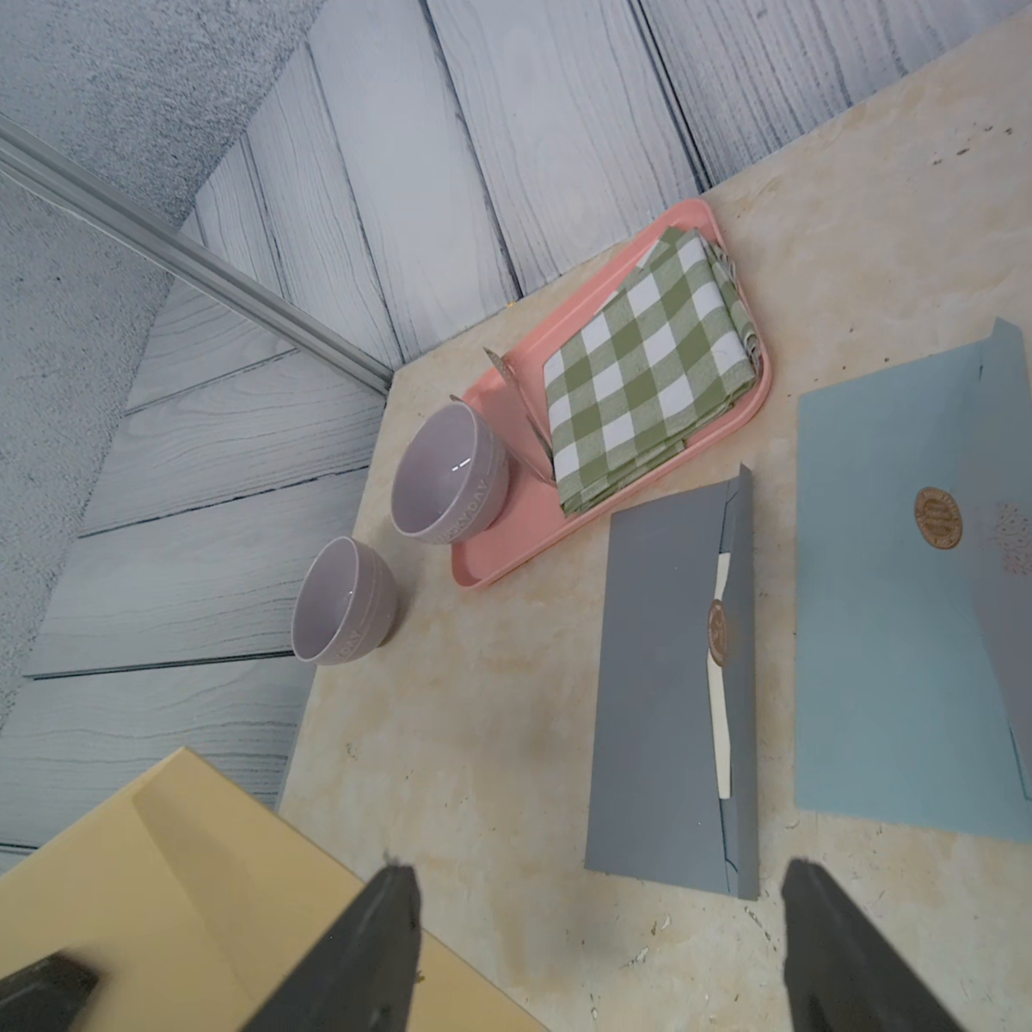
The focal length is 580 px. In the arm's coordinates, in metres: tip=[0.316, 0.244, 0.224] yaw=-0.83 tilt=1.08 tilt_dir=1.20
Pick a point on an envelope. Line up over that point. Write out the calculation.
Envelope: at (932, 650)
Spot straight below the gripper: (926, 866)
Offset right in the picture: about 0.021 m
Offset up in the picture: about 0.082 m
Picture right, in the arm's axes = (cos(yaw), sin(yaw)) = (cos(-0.83), sin(-0.83)) = (0.675, -0.738)
Picture up, in the arm's axes = (-sin(yaw), cos(yaw)) = (0.738, 0.675)
Move = offset right * picture right + offset up * picture up = 0.021 * (0.675, -0.738) + 0.082 * (0.738, 0.675) = (0.075, 0.040) m
Target = tip + move = (0.316, 0.244) + (0.075, 0.040) = (0.391, 0.284) m
Length of the move = sqrt(0.075^2 + 0.040^2) = 0.085 m
Lined up before the move (within 0.02 m)? 0.085 >= 0.02, so no
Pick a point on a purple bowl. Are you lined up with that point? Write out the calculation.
Purple bowl: at (433, 488)
Spot straight below the gripper: (926, 866)
Offset right in the picture: about -0.323 m
Offset up in the picture: about 0.267 m
Picture right, in the arm's axes = (cos(yaw), sin(yaw)) = (cos(-0.83), sin(-0.83)) = (0.675, -0.738)
Picture up, in the arm's axes = (-sin(yaw), cos(yaw)) = (0.738, 0.675)
Move = offset right * picture right + offset up * picture up = -0.323 * (0.675, -0.738) + 0.267 * (0.738, 0.675) = (-0.021, 0.419) m
Target = tip + move = (0.316, 0.244) + (-0.021, 0.419) = (0.295, 0.663) m
Length of the move = sqrt((-0.021)^2 + 0.419^2) = 0.420 m
Lined up (within 0.02 m)? 0.420 >= 0.02, so no
